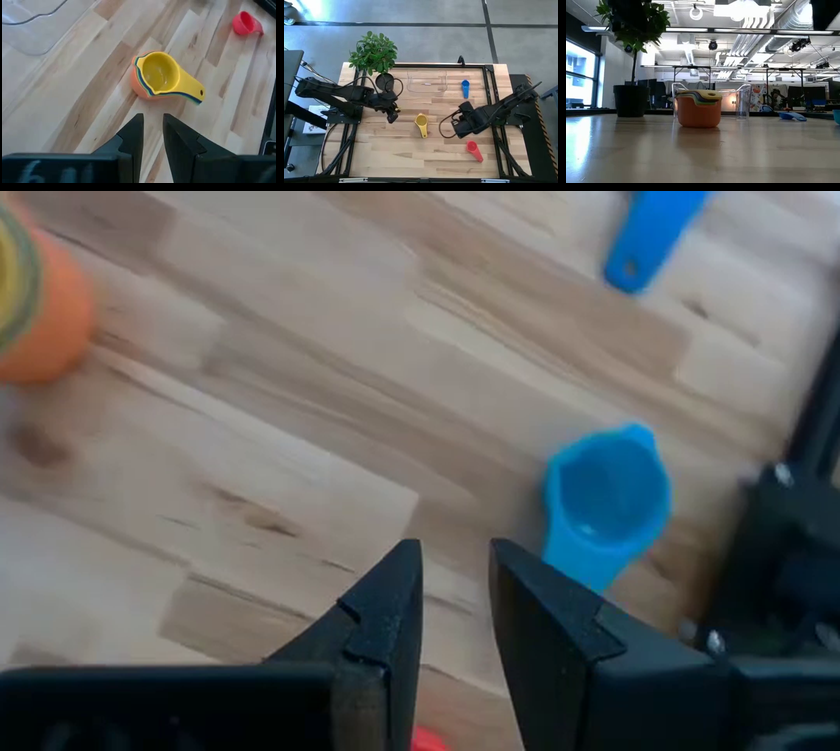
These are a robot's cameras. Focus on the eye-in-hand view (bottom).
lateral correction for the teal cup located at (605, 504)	right: 10 cm
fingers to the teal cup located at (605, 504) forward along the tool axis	18 cm
